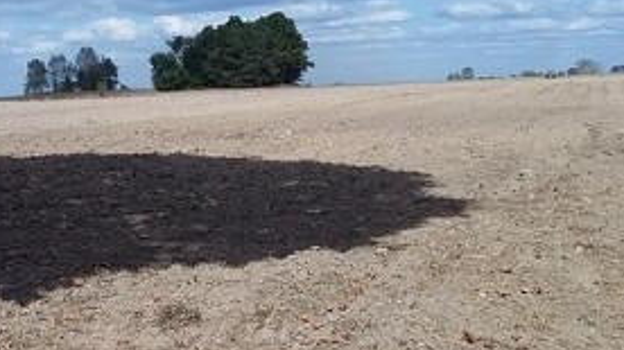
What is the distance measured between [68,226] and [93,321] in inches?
134

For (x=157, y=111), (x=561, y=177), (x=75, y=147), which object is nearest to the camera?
(x=561, y=177)

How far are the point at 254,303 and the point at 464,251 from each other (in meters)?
2.42

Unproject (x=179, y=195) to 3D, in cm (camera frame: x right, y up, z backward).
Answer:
(-130, -20, -1428)

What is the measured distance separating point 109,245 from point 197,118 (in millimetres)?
24790

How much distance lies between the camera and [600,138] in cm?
2288

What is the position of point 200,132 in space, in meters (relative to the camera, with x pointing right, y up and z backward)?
(-2.11, 0.81, -27.53)

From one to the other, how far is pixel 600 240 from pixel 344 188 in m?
4.02

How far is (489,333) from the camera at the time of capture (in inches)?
341

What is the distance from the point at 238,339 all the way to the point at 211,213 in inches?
183

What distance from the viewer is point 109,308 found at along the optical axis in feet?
30.2

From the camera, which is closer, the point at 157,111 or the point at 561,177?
the point at 561,177

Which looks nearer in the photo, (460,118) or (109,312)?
(109,312)

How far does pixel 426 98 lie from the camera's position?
47676 mm

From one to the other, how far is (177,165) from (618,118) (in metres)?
13.6

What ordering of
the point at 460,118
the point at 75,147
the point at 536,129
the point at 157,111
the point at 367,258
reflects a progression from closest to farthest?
1. the point at 367,258
2. the point at 75,147
3. the point at 536,129
4. the point at 460,118
5. the point at 157,111

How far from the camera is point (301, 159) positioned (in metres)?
19.1

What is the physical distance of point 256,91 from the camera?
248 ft

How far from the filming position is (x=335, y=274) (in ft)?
33.2

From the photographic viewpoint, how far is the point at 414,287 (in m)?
9.67

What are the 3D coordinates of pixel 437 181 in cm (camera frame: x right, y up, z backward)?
(136, -8, -1611)

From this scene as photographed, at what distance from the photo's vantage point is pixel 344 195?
14.7 meters

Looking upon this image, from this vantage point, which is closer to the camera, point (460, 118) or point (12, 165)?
point (12, 165)
